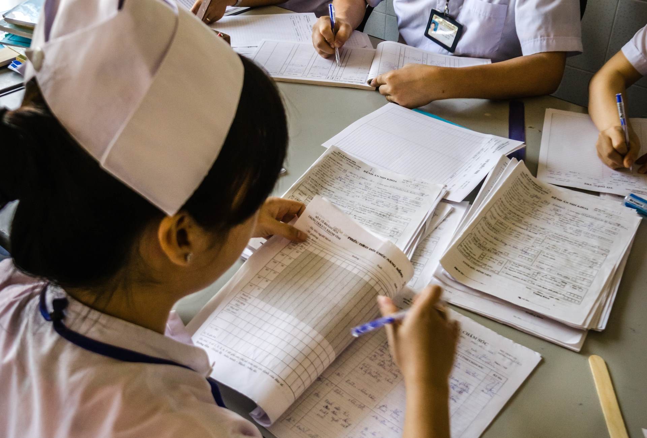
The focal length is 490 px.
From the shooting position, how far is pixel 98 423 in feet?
1.53

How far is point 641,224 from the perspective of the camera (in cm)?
89

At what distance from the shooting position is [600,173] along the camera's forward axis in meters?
1.02

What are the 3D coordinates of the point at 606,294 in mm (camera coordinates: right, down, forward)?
(438, 117, 761)

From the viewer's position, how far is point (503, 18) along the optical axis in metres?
1.41

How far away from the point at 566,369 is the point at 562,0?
3.30 feet

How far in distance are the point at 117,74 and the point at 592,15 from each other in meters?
1.97

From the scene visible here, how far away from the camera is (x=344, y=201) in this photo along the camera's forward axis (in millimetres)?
947

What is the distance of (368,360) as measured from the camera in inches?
27.2

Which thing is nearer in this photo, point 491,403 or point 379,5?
point 491,403

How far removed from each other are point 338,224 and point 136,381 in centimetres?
44

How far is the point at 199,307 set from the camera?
77 centimetres

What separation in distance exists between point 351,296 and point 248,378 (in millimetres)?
188

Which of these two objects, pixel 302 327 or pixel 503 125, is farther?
pixel 503 125

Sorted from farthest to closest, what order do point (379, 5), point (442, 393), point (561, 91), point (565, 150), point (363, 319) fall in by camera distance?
point (379, 5) → point (561, 91) → point (565, 150) → point (363, 319) → point (442, 393)

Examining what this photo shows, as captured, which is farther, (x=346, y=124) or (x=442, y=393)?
(x=346, y=124)

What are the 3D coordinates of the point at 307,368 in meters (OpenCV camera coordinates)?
(-0.02, 0.20, 0.65)

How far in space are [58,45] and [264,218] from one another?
45 centimetres

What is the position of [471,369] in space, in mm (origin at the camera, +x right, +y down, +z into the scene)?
(201, 204, 670)

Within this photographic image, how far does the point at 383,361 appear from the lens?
0.69 m

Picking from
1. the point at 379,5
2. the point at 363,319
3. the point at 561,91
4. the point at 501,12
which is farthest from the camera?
the point at 379,5

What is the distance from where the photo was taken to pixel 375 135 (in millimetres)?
1133

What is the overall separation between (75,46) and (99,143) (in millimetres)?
82
